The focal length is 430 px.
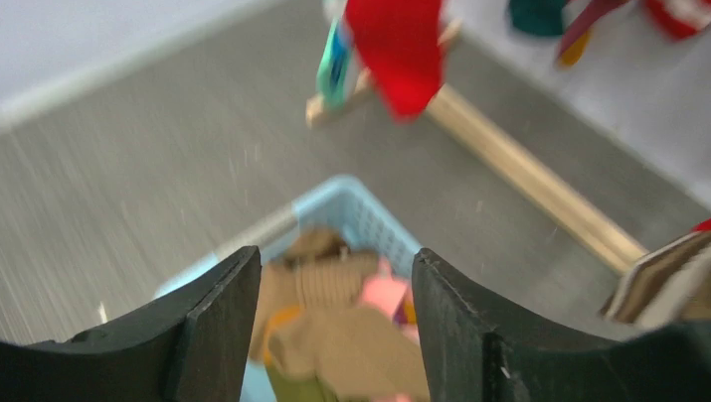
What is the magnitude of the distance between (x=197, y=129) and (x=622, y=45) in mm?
513

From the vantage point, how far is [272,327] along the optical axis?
14.22 inches

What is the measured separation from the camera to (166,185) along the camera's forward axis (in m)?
0.474

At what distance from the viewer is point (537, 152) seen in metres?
0.524

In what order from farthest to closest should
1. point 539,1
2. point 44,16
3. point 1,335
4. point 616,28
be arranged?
point 44,16, point 616,28, point 539,1, point 1,335

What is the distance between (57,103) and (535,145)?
23.38 inches

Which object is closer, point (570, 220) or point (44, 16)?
point (570, 220)

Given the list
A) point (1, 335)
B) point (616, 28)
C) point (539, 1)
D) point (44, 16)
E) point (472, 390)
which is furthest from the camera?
point (44, 16)

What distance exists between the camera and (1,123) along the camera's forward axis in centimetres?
50.3

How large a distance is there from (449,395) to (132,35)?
650 mm

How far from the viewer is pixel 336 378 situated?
0.316 meters

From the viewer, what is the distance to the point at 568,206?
0.470 m

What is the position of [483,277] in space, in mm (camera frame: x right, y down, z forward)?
(130, 78, 442)

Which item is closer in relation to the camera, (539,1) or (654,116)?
(539,1)

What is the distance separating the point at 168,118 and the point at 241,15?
0.202m

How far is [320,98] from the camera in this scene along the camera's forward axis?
1.766 feet

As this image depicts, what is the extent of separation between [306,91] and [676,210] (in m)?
0.456

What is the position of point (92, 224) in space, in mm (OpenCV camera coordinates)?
(-280, 25, 446)

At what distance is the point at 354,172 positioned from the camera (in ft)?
1.621

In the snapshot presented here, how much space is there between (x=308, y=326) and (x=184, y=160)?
0.262 m

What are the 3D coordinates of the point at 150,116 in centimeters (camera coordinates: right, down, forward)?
(-25.2, -10.4, 51.8)

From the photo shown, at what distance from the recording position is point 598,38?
52.6 cm

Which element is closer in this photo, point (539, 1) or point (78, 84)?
point (539, 1)
